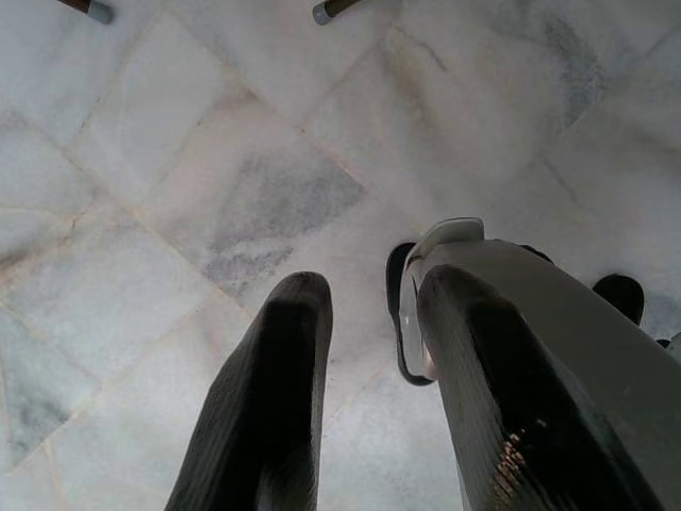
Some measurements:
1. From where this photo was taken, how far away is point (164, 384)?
approx. 67.1 cm
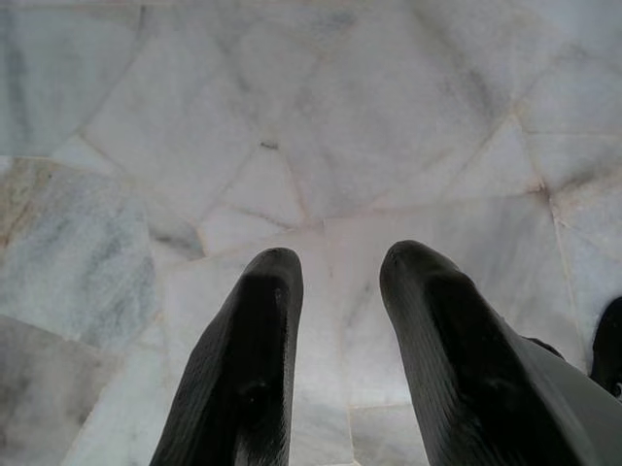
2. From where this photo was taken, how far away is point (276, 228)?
approx. 72.5 cm
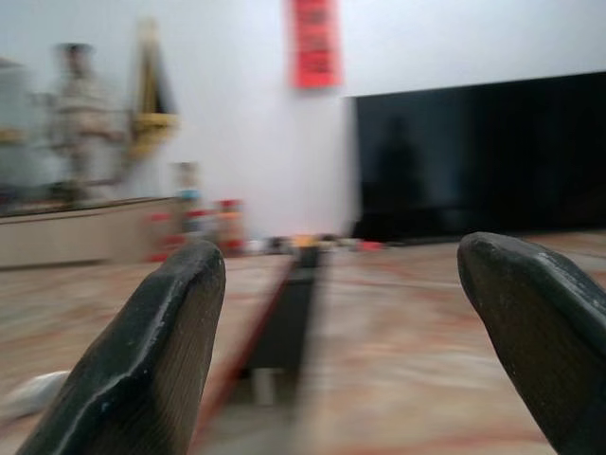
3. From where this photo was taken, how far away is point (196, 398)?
approx. 7.7 cm
